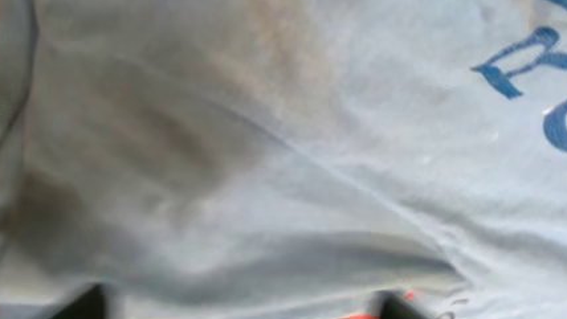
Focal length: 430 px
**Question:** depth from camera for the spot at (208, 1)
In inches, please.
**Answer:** 5 inches.

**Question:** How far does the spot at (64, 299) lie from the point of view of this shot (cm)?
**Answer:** 19 centimeters.

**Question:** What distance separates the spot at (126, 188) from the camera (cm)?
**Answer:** 17 centimeters.

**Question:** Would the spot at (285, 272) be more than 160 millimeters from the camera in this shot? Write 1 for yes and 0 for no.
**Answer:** 1

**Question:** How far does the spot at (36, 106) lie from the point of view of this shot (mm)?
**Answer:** 139 millimeters.

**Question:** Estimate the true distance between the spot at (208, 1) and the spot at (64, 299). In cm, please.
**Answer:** 15 centimeters.

